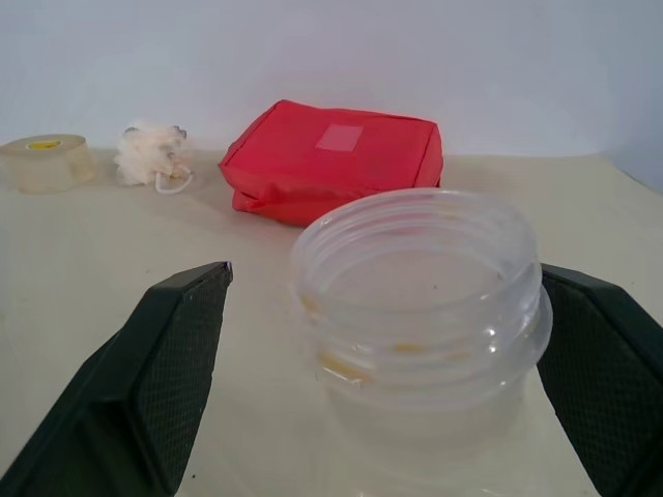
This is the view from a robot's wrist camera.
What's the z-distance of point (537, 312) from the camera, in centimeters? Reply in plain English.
Relative to the camera, point (537, 312) sits at a depth of 8.0 cm.
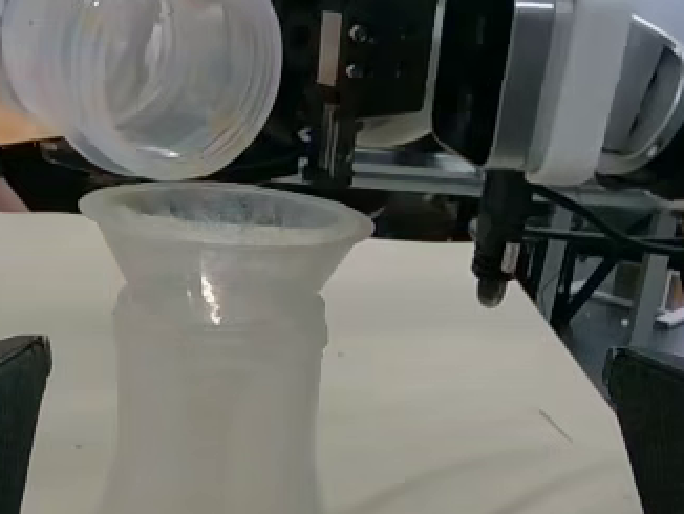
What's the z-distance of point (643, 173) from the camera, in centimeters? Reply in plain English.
Relative to the camera, point (643, 173) sits at a depth of 33.5 cm.
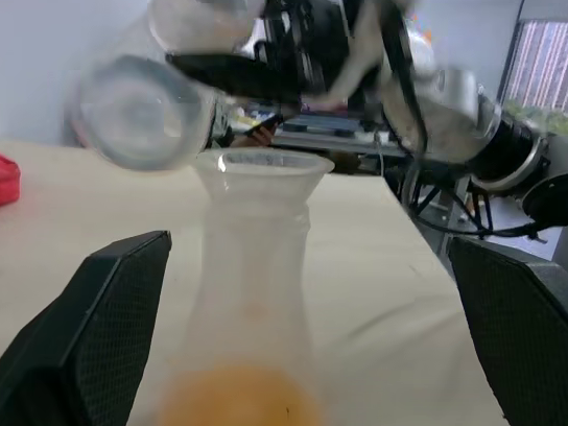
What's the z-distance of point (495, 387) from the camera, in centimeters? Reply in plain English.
Relative to the camera, point (495, 387) sits at a depth of 8.2 cm.
